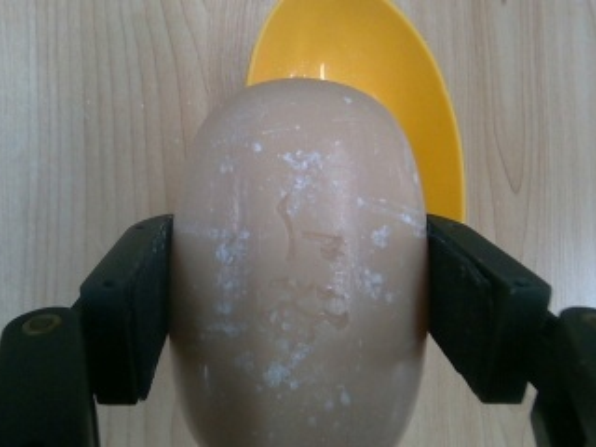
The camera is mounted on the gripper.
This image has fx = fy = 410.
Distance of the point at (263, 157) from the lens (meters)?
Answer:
The z-distance from the camera to the point at (263, 157) is 0.081 m.
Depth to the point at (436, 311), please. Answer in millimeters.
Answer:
The distance between the lens and the point at (436, 311) is 89 mm.
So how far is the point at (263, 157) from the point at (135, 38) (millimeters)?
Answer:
Taking depth into account, the point at (263, 157) and the point at (135, 38) are 142 mm apart.
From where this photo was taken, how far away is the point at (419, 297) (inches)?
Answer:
In this image, the depth of the point at (419, 297) is roughly 3.5 in.
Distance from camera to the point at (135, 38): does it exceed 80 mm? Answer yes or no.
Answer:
Yes.
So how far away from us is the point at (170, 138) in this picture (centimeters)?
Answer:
From the lens, the point at (170, 138) is about 18.3 cm away.
